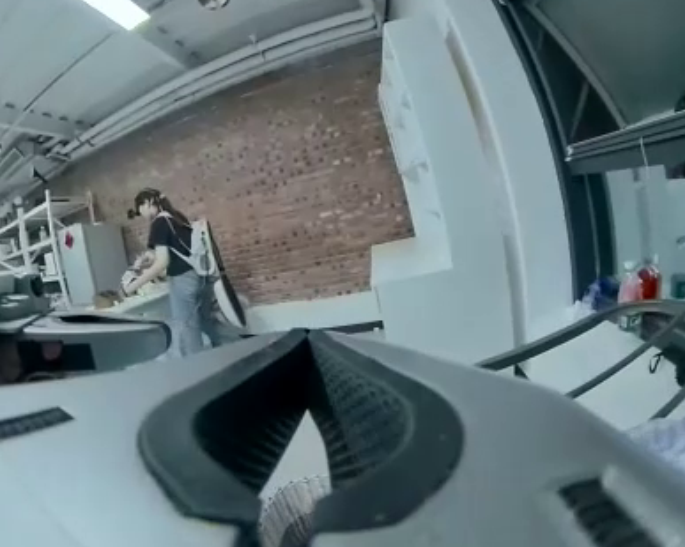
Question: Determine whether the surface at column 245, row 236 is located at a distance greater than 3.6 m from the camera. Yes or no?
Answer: no

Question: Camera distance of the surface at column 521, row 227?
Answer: Somewhere near 1.07 m.

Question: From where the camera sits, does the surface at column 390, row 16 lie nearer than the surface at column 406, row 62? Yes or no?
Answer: no

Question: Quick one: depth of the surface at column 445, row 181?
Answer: 1.07 m.

